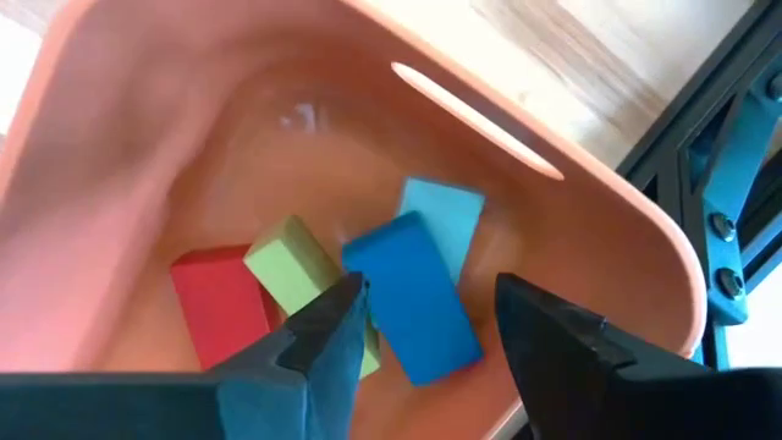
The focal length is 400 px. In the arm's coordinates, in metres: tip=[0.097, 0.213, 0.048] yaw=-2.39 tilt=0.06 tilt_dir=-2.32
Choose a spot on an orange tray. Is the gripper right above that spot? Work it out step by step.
Orange tray: pixel (587, 183)
Where the gripper would land: (424, 253)
Error right in the picture ≈ 0.034 m
Error up in the picture ≈ 0.032 m
Picture right, in the arm's axes = (cos(yaw), sin(yaw)) = (cos(-2.39), sin(-2.39)) = (-0.731, -0.683)
Picture up, in the arm's axes = (-sin(yaw), cos(yaw)) = (0.683, -0.731)
Move = error right × picture right + error up × picture up = 0.034 × (-0.731, -0.683) + 0.032 × (0.683, -0.731) = (-0.003, -0.047) m
Goal = tip + move = (0.097, 0.213) + (-0.003, -0.047) = (0.094, 0.166) m
Distance to move = √((-0.003)² + (-0.047)²) = 0.047 m
Lined up (within 0.02 m)? 0.047 ≥ 0.02, so no
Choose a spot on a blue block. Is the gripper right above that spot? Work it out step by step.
Blue block: pixel (416, 293)
Where the gripper would land: (424, 253)
Error right in the picture ≈ -0.002 m
Error up in the picture ≈ -0.014 m
Picture right, in the arm's axes = (cos(yaw), sin(yaw)) = (cos(-2.39), sin(-2.39)) = (-0.731, -0.683)
Picture up, in the arm's axes = (-sin(yaw), cos(yaw)) = (0.683, -0.731)
Move = error right × picture right + error up × picture up = -0.002 × (-0.731, -0.683) + (-0.014) × (0.683, -0.731) = (-0.008, 0.012) m
Goal = tip + move = (0.097, 0.213) + (-0.008, 0.012) = (0.089, 0.225) m
Distance to move = √((-0.008)² + 0.012²) = 0.014 m
Lined up (within 0.02 m)? 0.014 < 0.02, so yes
